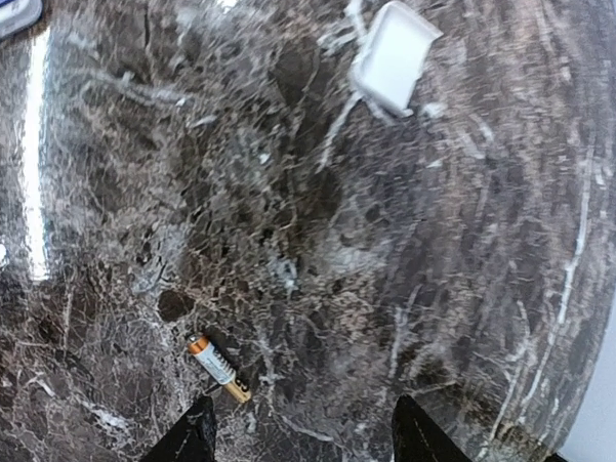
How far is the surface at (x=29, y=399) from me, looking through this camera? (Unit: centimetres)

13 cm

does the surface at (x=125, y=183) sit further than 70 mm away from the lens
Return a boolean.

True

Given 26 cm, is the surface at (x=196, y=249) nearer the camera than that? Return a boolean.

True

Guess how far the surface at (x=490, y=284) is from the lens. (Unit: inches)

9 in

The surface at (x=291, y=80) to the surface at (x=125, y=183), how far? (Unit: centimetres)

9 cm

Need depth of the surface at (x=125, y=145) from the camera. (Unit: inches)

5 in

